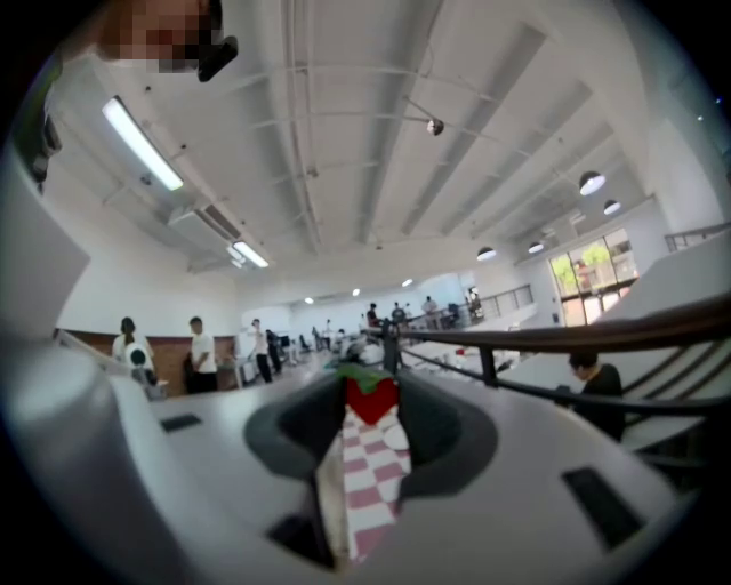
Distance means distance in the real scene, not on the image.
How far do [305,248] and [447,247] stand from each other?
4738 mm

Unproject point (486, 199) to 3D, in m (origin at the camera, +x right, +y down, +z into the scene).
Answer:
(3.041, -2.329, 3.655)

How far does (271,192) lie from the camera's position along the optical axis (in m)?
2.55

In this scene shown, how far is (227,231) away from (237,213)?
0.77 m

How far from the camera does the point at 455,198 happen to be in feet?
13.03

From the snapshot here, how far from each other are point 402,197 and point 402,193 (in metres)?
0.13

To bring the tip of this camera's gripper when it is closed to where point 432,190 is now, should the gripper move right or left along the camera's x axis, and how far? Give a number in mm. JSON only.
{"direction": "right", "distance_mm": 1505}

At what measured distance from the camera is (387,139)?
85.54 inches

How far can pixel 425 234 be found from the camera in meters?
5.67

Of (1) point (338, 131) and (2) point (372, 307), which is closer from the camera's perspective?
(1) point (338, 131)

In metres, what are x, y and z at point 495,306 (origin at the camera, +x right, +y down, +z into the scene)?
(4.624, 0.642, 5.452)

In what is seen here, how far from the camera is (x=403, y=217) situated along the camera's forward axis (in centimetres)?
469.9

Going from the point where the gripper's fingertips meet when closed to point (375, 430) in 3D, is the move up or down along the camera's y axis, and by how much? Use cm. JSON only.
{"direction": "down", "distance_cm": 53.6}

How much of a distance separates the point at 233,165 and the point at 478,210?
5.72 m

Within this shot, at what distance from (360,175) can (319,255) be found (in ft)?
9.38

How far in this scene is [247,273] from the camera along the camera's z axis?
485.2 centimetres

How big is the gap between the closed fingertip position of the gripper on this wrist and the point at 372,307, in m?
5.85

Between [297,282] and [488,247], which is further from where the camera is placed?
[297,282]

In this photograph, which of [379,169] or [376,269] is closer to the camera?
[379,169]

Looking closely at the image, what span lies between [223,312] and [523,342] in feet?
18.86

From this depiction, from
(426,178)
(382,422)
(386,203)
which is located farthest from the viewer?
(386,203)

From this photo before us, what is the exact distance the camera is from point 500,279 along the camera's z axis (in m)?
5.54

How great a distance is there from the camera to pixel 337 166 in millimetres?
2516

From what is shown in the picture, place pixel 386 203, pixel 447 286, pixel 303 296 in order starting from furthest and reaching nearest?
pixel 447 286 → pixel 303 296 → pixel 386 203

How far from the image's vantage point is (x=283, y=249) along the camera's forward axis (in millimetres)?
4485

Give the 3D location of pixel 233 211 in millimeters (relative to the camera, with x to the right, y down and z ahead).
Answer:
(-2543, -1459, 2597)

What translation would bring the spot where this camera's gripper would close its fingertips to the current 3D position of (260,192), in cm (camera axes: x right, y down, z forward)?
(-184.8, -172.3, 235.3)
